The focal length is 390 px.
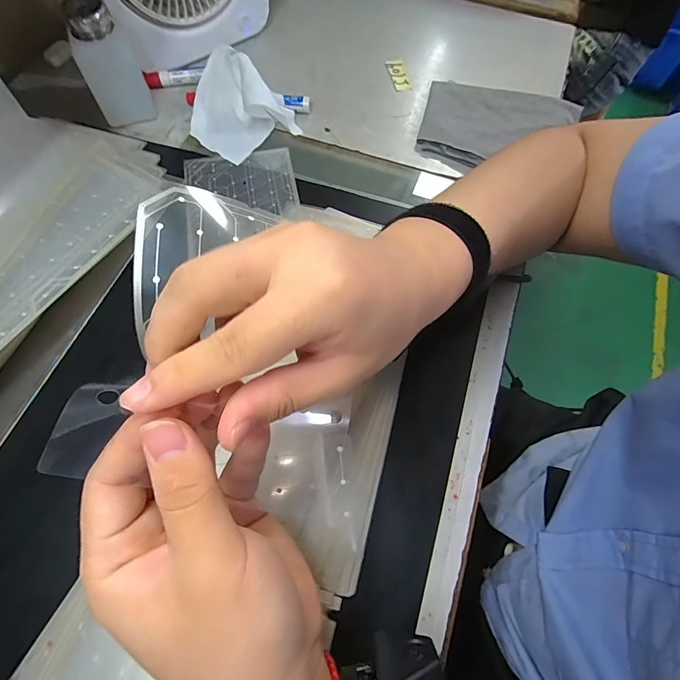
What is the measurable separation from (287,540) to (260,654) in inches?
2.17

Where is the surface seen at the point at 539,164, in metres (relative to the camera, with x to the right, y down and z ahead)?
(0.141, -0.124, 0.275)

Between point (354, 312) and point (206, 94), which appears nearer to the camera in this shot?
point (354, 312)

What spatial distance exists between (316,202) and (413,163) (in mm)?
126

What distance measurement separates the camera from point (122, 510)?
0.148 m

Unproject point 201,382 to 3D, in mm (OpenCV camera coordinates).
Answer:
(-49, 15, 139)

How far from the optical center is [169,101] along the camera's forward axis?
45.9cm

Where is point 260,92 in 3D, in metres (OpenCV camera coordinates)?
(-0.081, -0.254, 0.400)

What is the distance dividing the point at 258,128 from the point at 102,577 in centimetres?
43.8

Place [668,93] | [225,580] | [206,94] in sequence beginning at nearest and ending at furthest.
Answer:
[225,580], [206,94], [668,93]

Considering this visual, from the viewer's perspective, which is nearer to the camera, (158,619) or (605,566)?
(158,619)

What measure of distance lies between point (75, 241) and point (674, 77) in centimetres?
282.8

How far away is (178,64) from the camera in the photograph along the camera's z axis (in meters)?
0.476

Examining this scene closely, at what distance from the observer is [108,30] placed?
37.5cm

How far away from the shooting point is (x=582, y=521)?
0.329 m

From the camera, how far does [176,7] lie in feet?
1.473

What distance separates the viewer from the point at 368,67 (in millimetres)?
498

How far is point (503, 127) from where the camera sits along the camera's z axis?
1.464 feet

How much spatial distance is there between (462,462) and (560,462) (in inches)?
9.69

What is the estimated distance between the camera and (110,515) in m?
0.146

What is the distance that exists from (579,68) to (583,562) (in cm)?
111.9

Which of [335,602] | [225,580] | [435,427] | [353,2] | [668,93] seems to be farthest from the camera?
[668,93]
